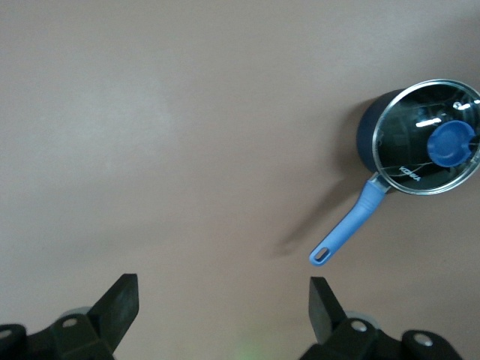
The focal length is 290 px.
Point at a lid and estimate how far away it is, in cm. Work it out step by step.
Location: (427, 130)
Endpoints: (426, 82), (426, 193)
Size in pixels = 193 - 82 = 111 px
Real size: about 16.8 cm
Depth = focal length * real size / size in pixels = 290 * 16.8 / 111 = 43.9 cm
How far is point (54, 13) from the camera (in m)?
0.472
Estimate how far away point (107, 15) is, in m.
0.471
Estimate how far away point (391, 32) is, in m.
0.471
